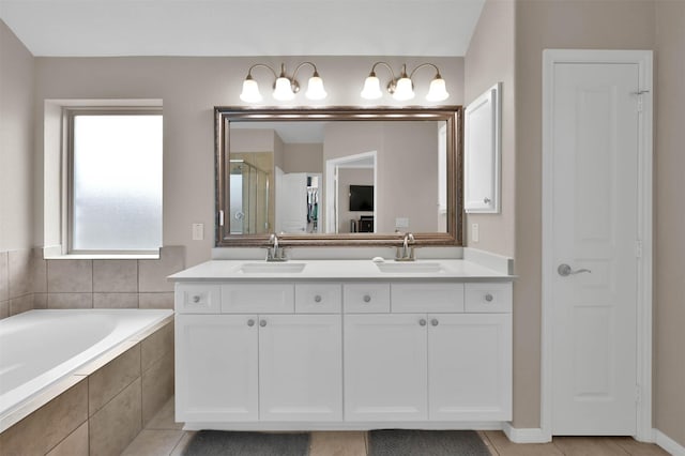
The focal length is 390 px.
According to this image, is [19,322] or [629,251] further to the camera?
[19,322]

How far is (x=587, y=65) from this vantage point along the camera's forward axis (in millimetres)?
1931

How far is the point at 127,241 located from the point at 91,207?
36cm

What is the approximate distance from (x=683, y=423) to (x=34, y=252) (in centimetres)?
378

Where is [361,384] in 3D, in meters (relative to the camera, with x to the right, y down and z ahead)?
(0.09, 0.79, 1.94)

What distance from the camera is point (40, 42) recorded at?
245cm

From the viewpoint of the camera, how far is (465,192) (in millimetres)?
2488

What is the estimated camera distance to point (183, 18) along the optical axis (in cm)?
233

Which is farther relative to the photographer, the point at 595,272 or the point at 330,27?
the point at 330,27

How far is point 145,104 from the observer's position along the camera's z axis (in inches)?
104

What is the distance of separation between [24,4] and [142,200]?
51.3 inches

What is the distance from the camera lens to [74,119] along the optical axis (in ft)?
8.87

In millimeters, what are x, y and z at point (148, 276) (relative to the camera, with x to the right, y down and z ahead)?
(-1298, 325, 2576)

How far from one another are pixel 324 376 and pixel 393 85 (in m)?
1.82

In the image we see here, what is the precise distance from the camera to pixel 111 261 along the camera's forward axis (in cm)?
258

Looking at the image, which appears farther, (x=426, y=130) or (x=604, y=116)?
(x=426, y=130)

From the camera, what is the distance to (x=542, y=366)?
193 cm

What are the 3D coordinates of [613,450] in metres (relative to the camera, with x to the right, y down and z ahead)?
(1.32, 1.08, 1.87)

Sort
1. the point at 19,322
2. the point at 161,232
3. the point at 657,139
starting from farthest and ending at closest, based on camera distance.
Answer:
the point at 161,232, the point at 19,322, the point at 657,139

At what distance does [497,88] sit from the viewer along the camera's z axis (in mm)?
2041

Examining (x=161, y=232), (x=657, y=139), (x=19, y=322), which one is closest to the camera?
(x=657, y=139)

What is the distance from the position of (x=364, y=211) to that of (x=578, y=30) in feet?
4.94

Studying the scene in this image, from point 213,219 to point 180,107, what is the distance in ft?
2.55
